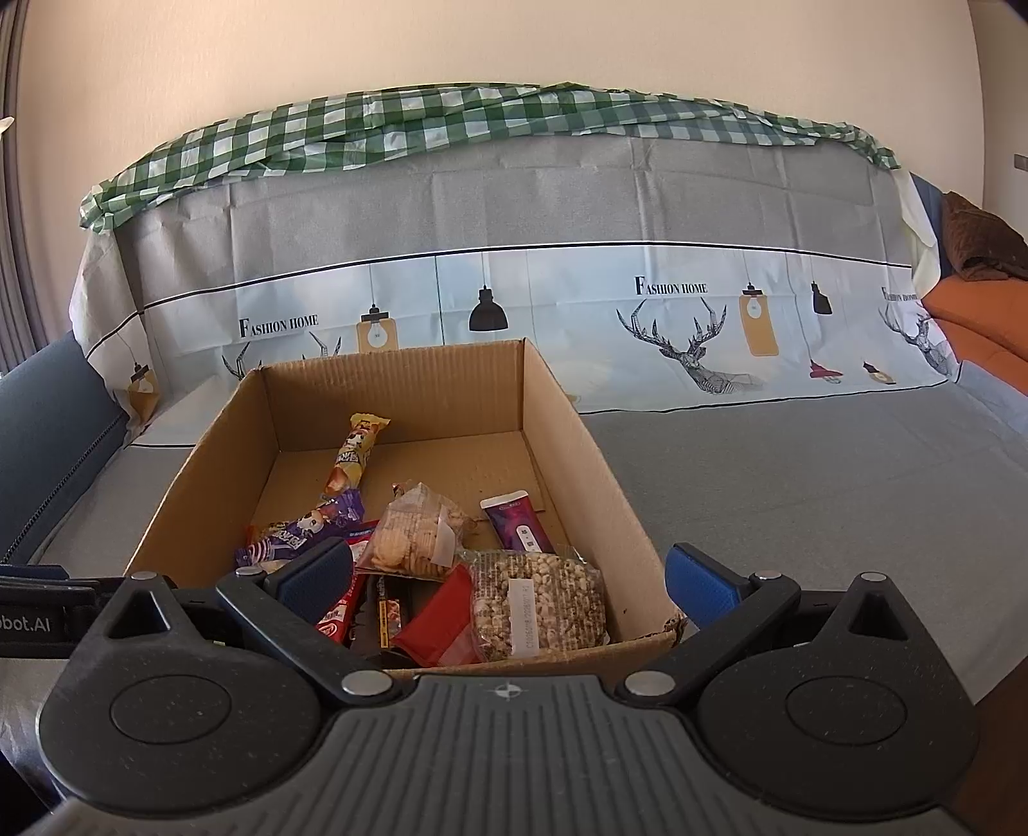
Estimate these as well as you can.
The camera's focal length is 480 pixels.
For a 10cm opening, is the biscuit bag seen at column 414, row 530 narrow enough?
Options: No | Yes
Yes

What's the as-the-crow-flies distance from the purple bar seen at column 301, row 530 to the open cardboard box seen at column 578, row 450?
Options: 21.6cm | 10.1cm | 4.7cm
21.6cm

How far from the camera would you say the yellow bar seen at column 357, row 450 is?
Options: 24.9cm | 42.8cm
42.8cm

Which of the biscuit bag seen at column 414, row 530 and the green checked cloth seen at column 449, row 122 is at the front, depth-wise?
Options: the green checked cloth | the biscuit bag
the biscuit bag

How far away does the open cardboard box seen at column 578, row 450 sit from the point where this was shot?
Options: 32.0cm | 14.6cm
32.0cm

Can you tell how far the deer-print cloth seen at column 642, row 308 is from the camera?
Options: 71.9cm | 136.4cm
71.9cm

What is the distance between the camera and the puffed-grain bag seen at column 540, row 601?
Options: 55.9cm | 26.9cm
26.9cm

